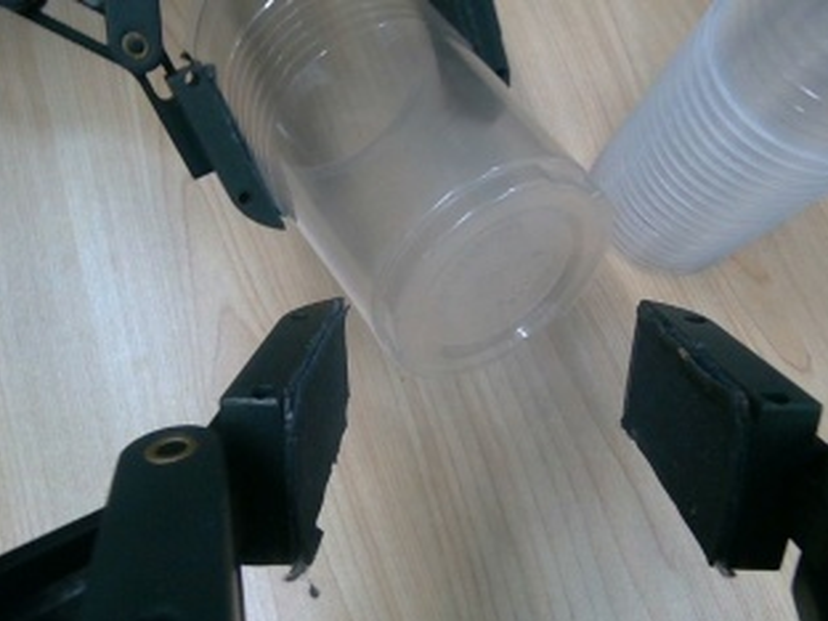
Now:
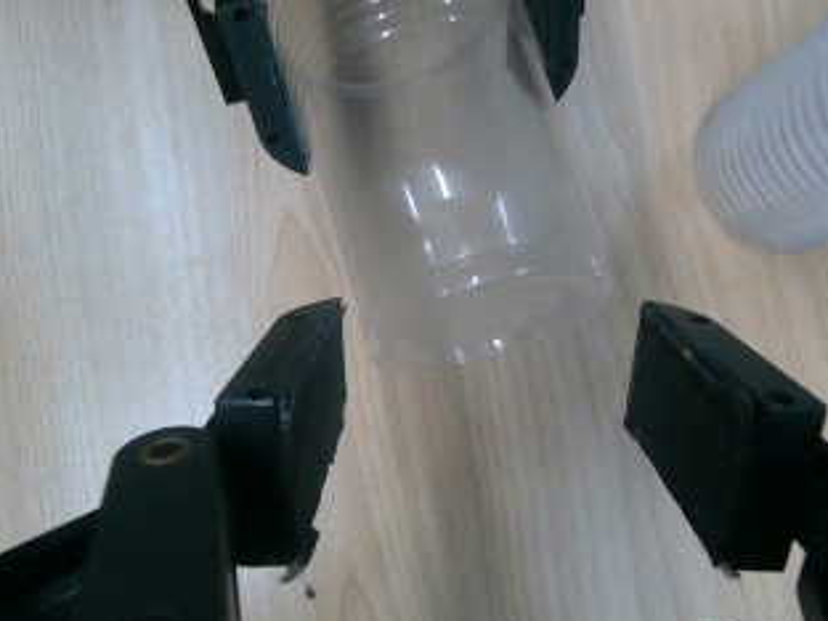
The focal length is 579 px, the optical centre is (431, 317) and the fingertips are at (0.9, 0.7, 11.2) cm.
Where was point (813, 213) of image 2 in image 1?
[704, 231]
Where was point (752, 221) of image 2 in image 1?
[653, 249]
